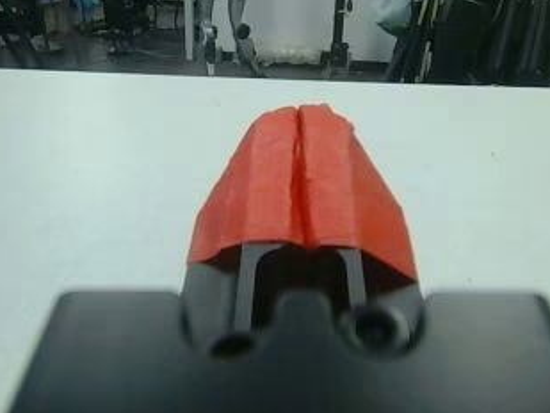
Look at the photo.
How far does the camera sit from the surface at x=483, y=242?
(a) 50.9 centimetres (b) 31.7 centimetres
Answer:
b
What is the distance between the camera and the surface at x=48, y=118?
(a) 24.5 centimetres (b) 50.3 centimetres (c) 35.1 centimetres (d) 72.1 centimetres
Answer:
b
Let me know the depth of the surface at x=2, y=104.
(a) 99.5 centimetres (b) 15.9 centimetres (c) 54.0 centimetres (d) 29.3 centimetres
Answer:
c
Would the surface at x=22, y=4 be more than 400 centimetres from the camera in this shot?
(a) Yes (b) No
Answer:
b
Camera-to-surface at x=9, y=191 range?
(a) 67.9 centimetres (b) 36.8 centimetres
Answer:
b
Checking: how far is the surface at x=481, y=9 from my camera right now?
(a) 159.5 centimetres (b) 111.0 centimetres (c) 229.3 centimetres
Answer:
a
